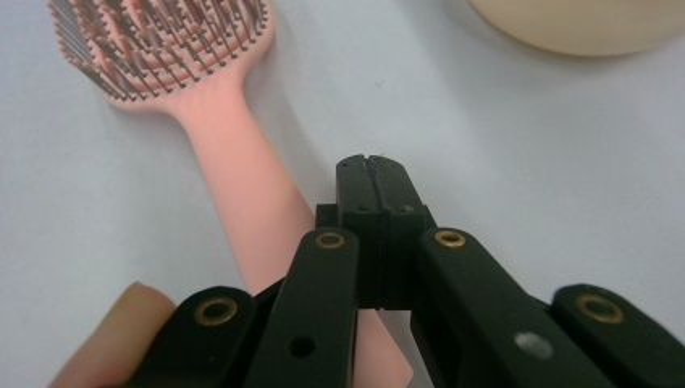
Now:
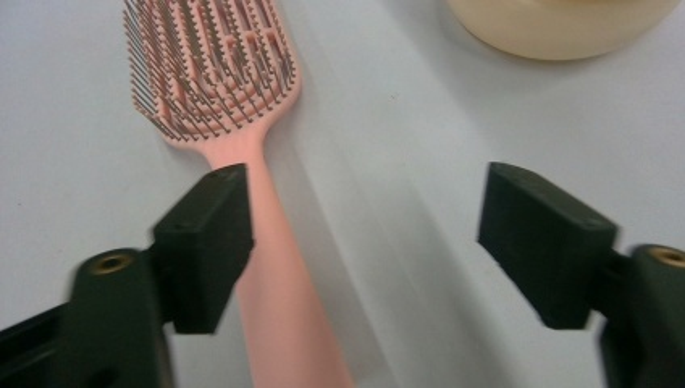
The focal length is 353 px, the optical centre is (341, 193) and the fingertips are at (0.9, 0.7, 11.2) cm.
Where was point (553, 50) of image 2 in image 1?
[575, 42]
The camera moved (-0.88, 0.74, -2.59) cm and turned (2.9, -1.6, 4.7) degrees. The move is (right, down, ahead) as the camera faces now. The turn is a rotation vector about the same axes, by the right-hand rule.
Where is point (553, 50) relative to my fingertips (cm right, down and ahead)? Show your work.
Same point in image 1: (575, 42)
Lens distortion: small
With the camera's turn undone = (575, 42) rotated by (-2.9, 1.6, -4.7) degrees = (572, 41)
Disparity in x = 572 − 553 = 19 px
Pixels from centre = 572 − 341 = 231 px
Depth = (focal length × move right − pixels from centre × move ahead) / disparity = (353 × (-0.88) − 231 × (-2.59)) / 19 = (-310.64 − (-598.29)) / 19 = 287.65 / 19 = 15.1 cm
Right of the camera ≈ 9.2 cm
Down from the camera ≈ -6.2 cm
From the fingertips = (right, down, depth) − fingertips = (9.2, -6.2, 15.1) − (0.9, 0.7, 11.2) = (8.3, -6.9, 3.9) cm
Between the fingers? no
